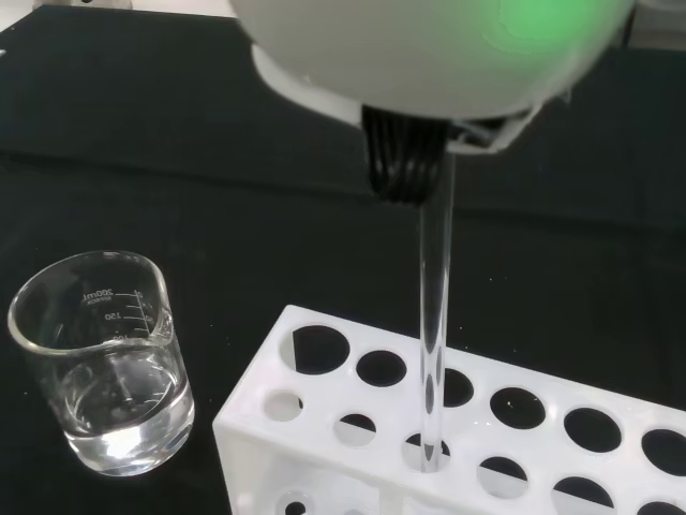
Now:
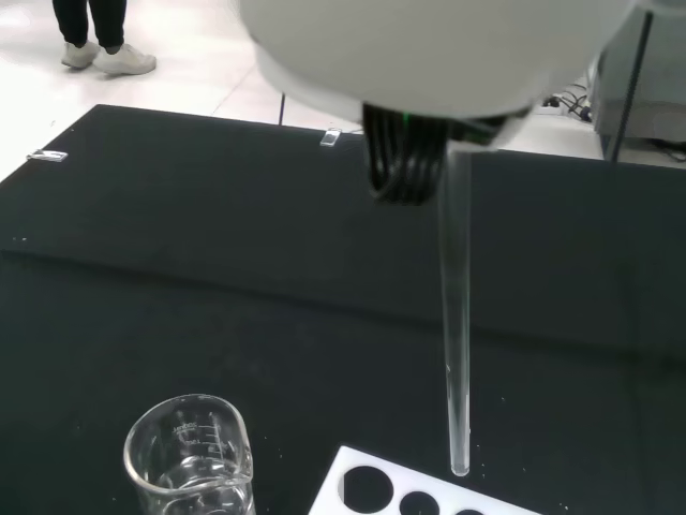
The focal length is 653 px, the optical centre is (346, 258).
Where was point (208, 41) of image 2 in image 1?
out of view
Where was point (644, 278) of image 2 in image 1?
[653, 156]
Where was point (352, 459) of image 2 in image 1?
[301, 318]
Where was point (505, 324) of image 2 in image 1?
[494, 205]
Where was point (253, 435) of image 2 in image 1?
[198, 323]
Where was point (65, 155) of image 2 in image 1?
[3, 52]
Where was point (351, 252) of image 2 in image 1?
[319, 140]
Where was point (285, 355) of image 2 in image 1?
[239, 242]
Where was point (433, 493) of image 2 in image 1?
[400, 351]
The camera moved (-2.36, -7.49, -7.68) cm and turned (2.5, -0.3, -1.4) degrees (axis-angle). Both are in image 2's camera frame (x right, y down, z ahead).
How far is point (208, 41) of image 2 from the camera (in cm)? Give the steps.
Match in image 1: out of view, so can't triangulate
Depth ~ 312.6 cm
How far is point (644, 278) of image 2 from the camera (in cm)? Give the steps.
Match in image 1: (653, 156)
Lens distortion: small
Without the rotation = (653, 156) rotated by (-2.5, 0.3, 1.4) degrees = (658, 192)
Disparity in y = 192 - 278 = -86 px
Pixels from centre = 192 - 258 = -66 px
Depth = (focal length * move down - pixels from centre * move ahead) / disparity = (653 * (-7.49) - (-66) * (-7.68)) / (-86) = (-4890.97 - 506.88) / (-86) = -5397.85 / (-86) = 62.8 cm
